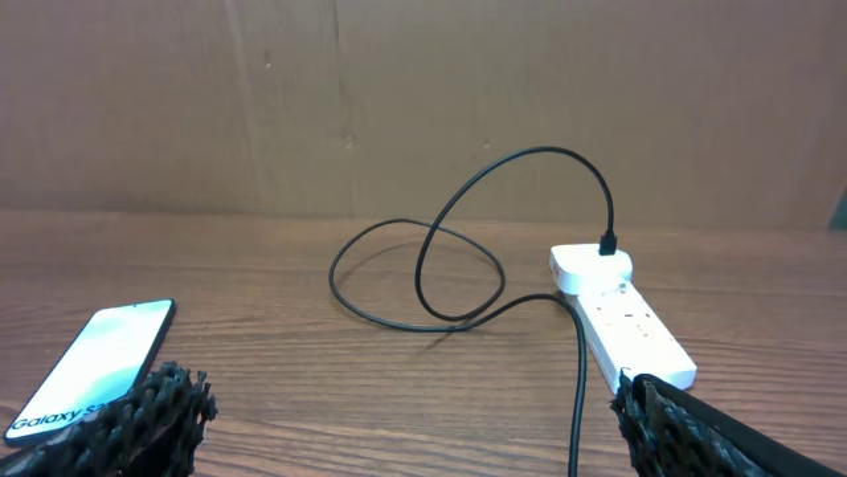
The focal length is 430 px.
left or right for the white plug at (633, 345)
right
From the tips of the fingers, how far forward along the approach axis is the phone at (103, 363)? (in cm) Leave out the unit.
20.7
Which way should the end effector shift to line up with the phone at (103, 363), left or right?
left
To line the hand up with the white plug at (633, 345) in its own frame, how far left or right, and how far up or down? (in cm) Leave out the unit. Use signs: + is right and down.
17.0, 15.1
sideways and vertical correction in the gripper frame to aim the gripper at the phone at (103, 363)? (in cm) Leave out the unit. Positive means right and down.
-26.7, 17.4
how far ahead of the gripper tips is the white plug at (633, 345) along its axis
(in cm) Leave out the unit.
20.6
